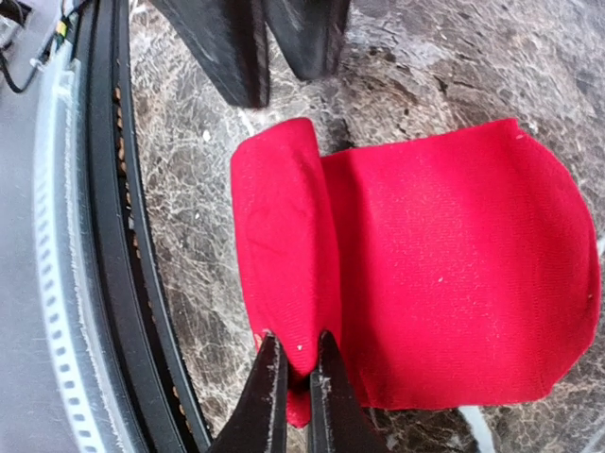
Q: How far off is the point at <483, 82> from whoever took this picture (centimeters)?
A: 8.6 centimeters
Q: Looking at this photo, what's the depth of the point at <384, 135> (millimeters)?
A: 98 millimeters
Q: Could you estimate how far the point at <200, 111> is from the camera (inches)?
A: 5.2 inches
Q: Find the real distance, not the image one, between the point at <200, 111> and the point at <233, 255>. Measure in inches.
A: 2.6 inches
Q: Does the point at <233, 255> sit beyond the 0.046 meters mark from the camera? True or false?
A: True
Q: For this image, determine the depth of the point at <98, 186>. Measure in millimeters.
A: 159 millimeters
